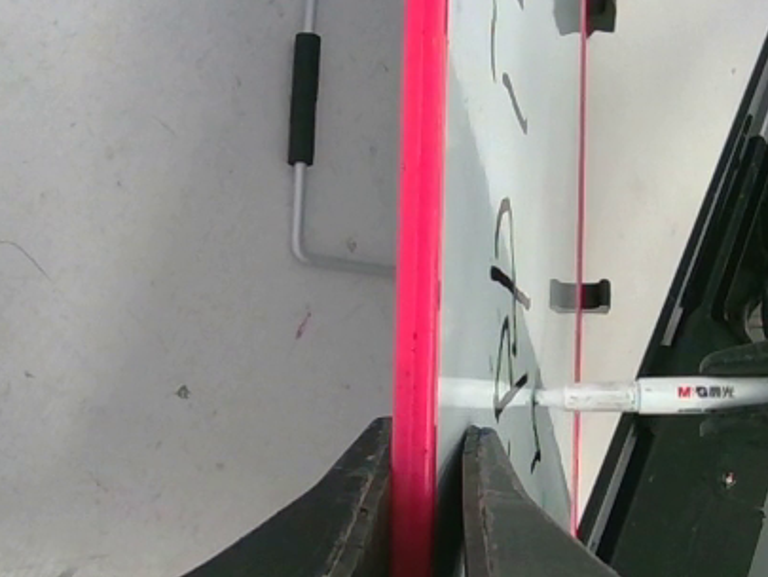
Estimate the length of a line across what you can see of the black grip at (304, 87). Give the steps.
True size ≈ 5.3 cm
Edges: (299, 162), (308, 34)
Size in pixels = sqrt((308 - 299)^2 + (162 - 34)^2) = 128 px
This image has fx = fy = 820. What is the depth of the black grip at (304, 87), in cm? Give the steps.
Distance from the camera = focal length * true size / size in pixels = 820 * 5.3 / 128 = 34.0 cm
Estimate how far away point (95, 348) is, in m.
0.279
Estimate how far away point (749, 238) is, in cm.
53.8
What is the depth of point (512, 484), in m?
0.112
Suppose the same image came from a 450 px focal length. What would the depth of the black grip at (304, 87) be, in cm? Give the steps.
Distance from the camera = focal length * true size / size in pixels = 450 * 5.3 / 128 = 18.6 cm
